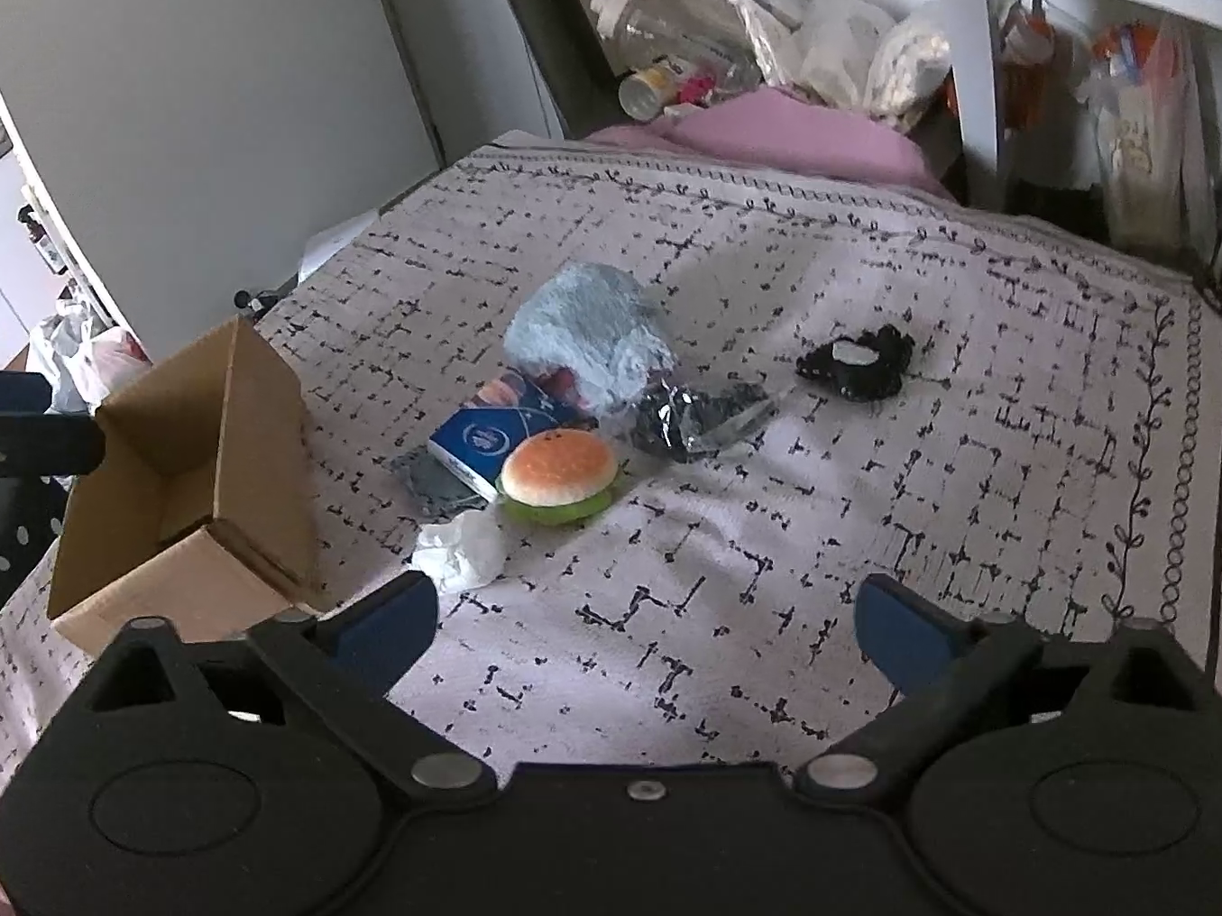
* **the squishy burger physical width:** 61 mm.
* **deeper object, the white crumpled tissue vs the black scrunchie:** The black scrunchie.
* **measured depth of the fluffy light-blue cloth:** 363 mm.
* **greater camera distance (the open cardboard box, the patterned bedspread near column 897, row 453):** The open cardboard box.
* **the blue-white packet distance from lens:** 367 mm.
